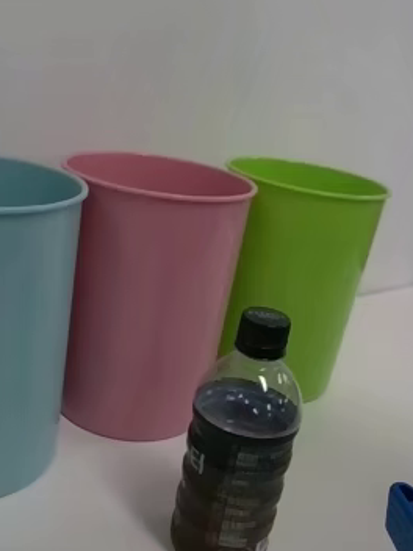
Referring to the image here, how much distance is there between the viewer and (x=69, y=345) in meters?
0.522

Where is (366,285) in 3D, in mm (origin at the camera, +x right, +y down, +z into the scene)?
(249, 18, 982)

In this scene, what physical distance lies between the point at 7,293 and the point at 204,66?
0.356 metres

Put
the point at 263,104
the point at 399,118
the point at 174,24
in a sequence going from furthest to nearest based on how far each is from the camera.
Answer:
the point at 399,118 > the point at 263,104 > the point at 174,24

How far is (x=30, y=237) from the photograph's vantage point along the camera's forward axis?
0.372 meters

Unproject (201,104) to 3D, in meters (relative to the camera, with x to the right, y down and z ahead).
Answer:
(-0.007, -0.173, 0.646)

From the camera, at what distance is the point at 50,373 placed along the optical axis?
0.438 meters

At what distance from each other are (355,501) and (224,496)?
178 millimetres

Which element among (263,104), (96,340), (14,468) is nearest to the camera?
(14,468)

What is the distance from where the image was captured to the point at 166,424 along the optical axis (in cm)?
53.8

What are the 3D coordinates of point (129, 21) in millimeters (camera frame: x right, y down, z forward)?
(-70, -225, 564)

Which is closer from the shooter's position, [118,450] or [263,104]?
[118,450]

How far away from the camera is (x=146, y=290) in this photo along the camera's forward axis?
48.2 centimetres

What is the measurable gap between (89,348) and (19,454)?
0.109 m

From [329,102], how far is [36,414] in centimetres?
52.5

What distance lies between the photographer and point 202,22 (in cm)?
61.2

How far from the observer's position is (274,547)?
436mm

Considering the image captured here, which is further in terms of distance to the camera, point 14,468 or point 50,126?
point 50,126

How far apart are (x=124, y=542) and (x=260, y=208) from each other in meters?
0.312

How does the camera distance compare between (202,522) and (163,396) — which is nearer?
(202,522)

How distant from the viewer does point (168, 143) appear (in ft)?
2.091

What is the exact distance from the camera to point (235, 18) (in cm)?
63.6

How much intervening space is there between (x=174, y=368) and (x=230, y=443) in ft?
0.535
